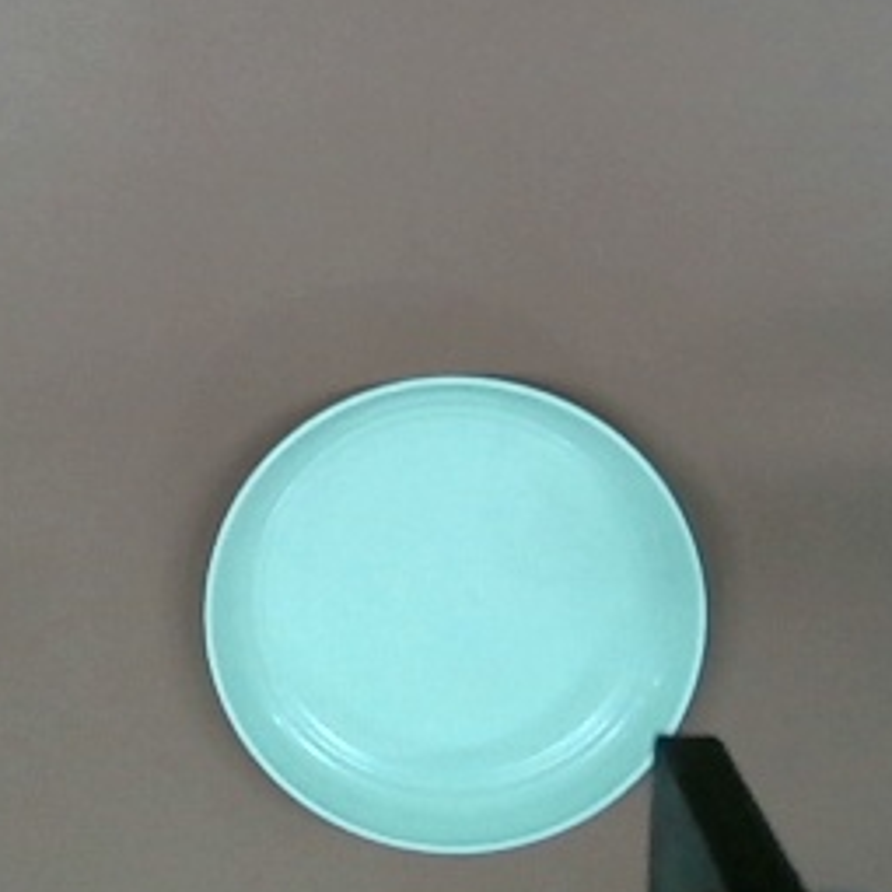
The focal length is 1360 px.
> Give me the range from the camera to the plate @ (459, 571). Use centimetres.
It's roughly 55.4 centimetres from the lens.
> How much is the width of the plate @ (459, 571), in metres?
Approximately 0.197 metres.
